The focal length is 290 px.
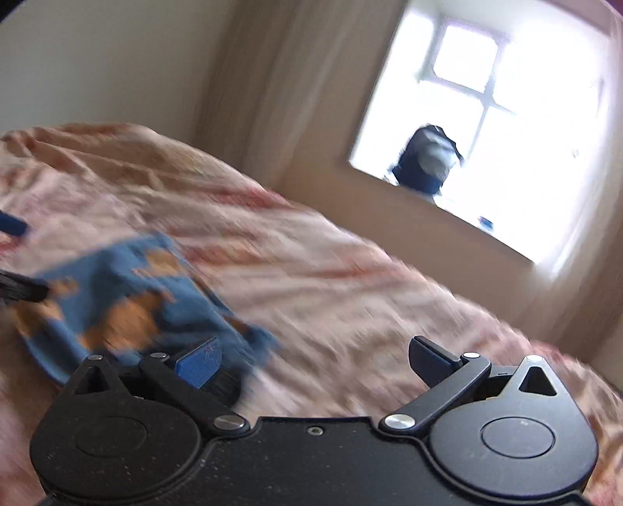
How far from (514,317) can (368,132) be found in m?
1.423

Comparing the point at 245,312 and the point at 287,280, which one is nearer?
the point at 245,312

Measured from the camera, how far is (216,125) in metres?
2.014

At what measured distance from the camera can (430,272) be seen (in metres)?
1.598

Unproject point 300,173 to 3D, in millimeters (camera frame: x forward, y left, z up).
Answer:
(1876, 108, 635)

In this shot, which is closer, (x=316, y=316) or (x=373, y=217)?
(x=316, y=316)

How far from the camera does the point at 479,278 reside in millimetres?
1453

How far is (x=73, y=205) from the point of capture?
0.363m

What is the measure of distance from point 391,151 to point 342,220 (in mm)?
651

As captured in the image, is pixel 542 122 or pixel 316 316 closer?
pixel 316 316

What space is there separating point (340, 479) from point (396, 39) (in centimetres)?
205.8

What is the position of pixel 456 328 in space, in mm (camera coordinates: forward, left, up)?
(382, -203, -87)

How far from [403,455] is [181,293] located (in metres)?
0.246

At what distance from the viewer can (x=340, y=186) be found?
176.9 centimetres

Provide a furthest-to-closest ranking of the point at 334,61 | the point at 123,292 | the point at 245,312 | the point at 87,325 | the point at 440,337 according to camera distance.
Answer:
the point at 334,61 → the point at 440,337 → the point at 245,312 → the point at 123,292 → the point at 87,325

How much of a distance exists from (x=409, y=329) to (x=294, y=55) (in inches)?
78.53

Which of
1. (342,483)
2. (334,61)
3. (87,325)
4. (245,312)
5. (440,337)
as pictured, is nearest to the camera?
(342,483)

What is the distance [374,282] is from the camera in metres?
0.423

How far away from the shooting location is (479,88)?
1790 millimetres

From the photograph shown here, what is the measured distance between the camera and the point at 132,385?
0.234 feet

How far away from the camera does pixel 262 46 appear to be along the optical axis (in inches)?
65.68

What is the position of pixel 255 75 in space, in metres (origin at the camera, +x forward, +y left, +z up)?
(1.763, 0.442, 1.407)

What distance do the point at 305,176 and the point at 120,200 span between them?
60.72 inches
